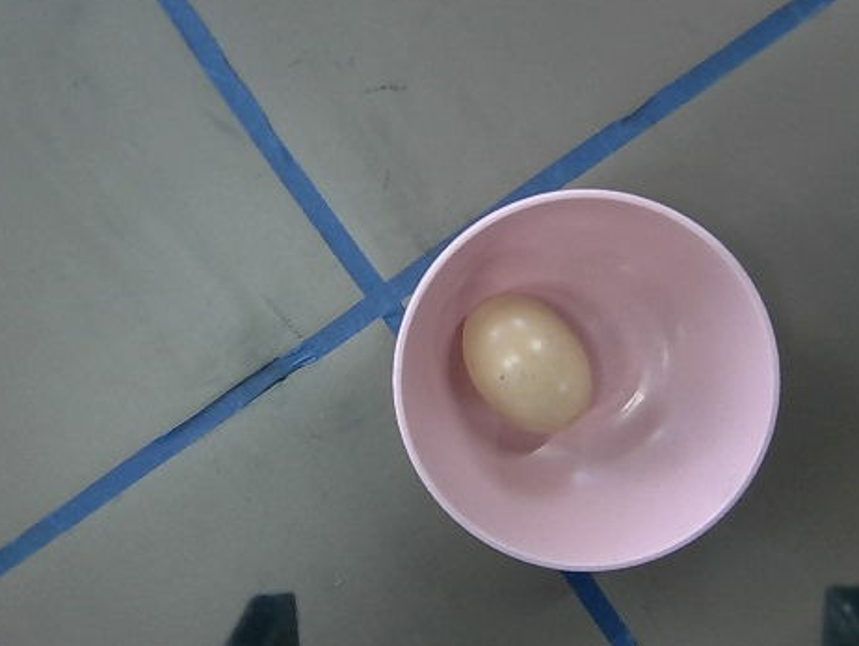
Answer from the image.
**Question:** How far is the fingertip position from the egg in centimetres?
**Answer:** 17.1

